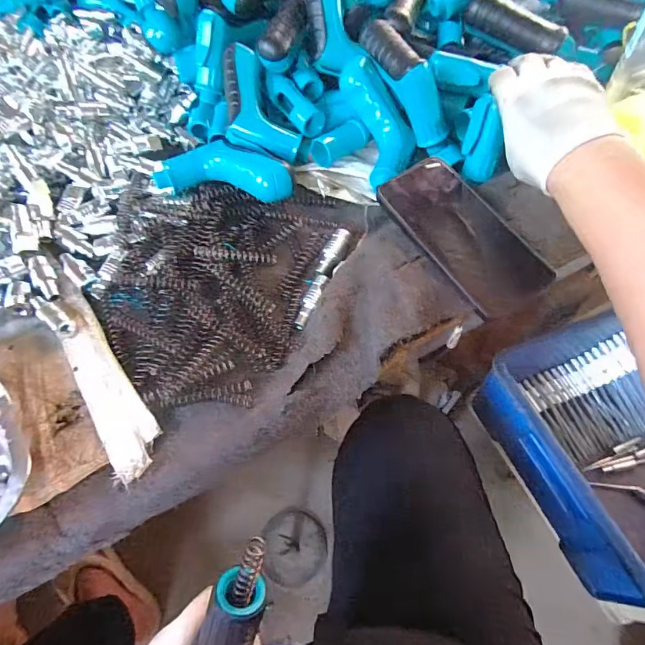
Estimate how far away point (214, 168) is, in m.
0.39
